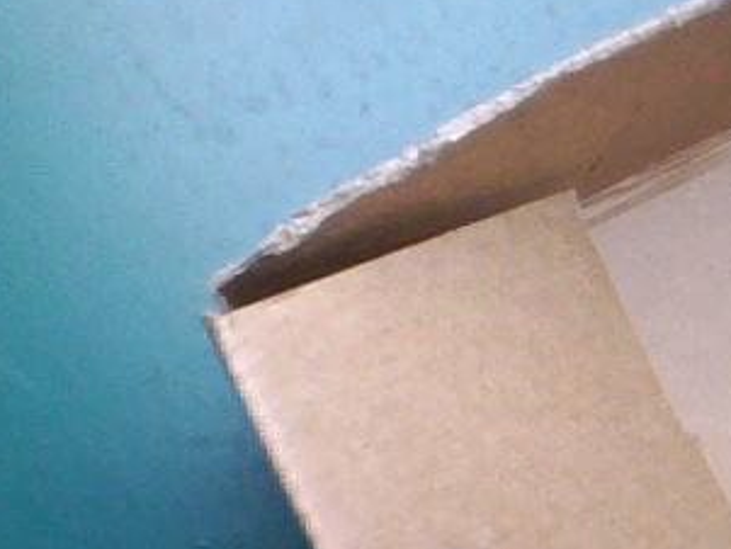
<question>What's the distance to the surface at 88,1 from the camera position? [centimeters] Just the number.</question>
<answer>32.2</answer>
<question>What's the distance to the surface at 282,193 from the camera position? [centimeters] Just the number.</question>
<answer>31.6</answer>
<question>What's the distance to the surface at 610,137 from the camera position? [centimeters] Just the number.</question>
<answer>24.6</answer>
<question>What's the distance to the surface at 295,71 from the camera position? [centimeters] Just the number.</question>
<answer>31.9</answer>
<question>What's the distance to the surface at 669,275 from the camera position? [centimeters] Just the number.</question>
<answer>31.2</answer>
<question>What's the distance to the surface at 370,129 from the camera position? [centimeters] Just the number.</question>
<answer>31.7</answer>
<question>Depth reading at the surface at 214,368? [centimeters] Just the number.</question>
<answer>31.1</answer>
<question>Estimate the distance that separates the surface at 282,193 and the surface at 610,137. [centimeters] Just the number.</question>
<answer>10.0</answer>
